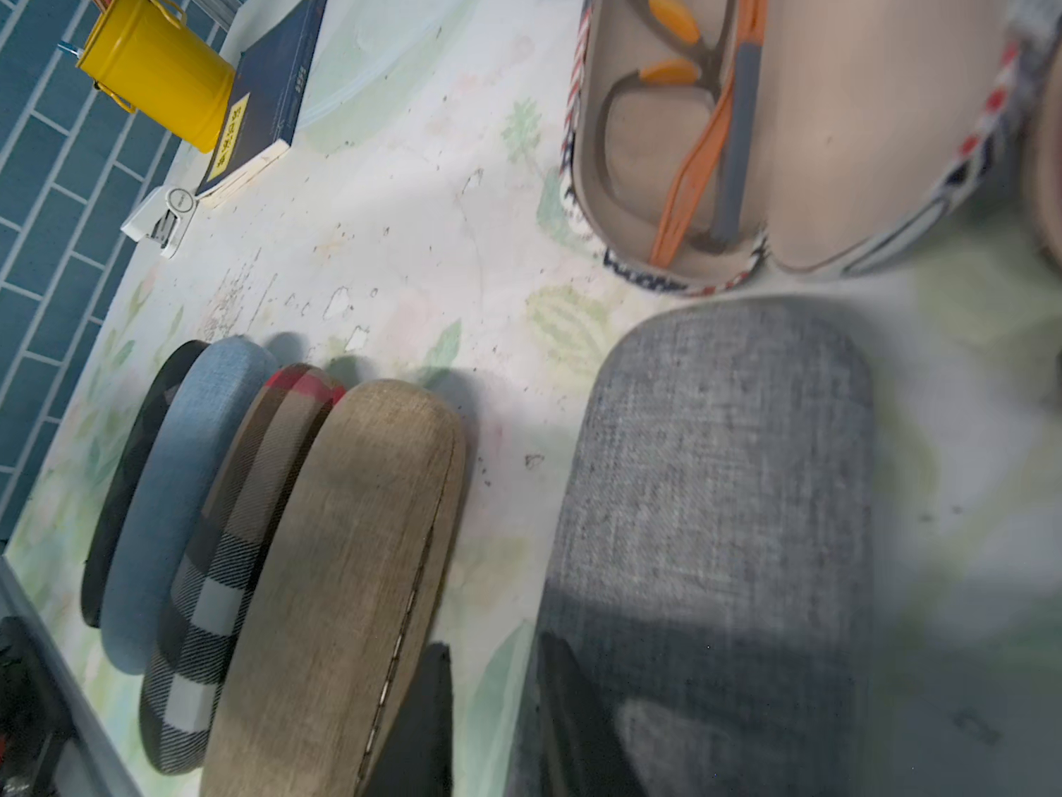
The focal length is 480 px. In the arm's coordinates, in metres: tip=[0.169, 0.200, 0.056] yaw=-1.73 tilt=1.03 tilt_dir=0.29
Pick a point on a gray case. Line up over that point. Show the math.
Gray case: at (713, 500)
Going straight down, the gripper lands at: (604, 648)
Error right in the image ≈ 0.042 m
Error up in the image ≈ 0.029 m
Image right, in the arm's axes = (cos(yaw), sin(yaw)) = (cos(-1.73), sin(-1.73)) = (-0.159, -0.987)
Image up, in the arm's axes = (-sin(yaw), cos(yaw)) = (0.987, -0.159)
Move = error right * image right + error up * image up = 0.042 * (-0.159, -0.987) + 0.029 * (0.987, -0.159) = (0.022, -0.046) m
New position = tip + move = (0.169, 0.200) + (0.022, -0.046) = (0.191, 0.154) m
Length of the move = sqrt(0.022^2 + (-0.046)^2) = 0.051 m
Lined up before the move (within 0.02 m)? 0.051 >= 0.02, so no
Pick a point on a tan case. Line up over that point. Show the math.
Tan case: at (324, 573)
Going straight down, the gripper lands at: (604, 648)
Error right in the image ≈ -0.074 m
Error up in the image ≈ 0.019 m
Image right, in the arm's axes = (cos(yaw), sin(yaw)) = (cos(-1.73), sin(-1.73)) = (-0.159, -0.987)
Image up, in the arm's axes = (-sin(yaw), cos(yaw)) = (0.987, -0.159)
Move = error right * image right + error up * image up = -0.074 * (-0.159, -0.987) + 0.019 * (0.987, -0.159) = (0.031, 0.070) m
New position = tip + move = (0.169, 0.200) + (0.031, 0.070) = (0.200, 0.270) m
Length of the move = sqrt(0.031^2 + 0.070^2) = 0.077 m
Lined up before the move (within 0.02 m)? 0.077 >= 0.02, so no
